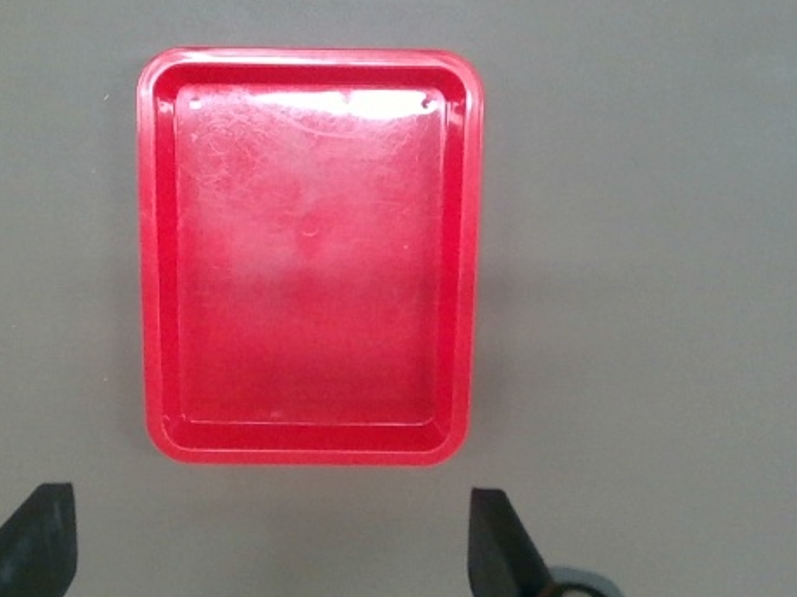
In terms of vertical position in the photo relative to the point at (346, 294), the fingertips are further down.
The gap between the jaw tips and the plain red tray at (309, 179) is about 15.8in.
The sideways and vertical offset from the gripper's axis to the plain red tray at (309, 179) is 0.1in to the right and 3.1in up.
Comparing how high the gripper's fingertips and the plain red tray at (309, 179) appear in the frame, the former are lower.
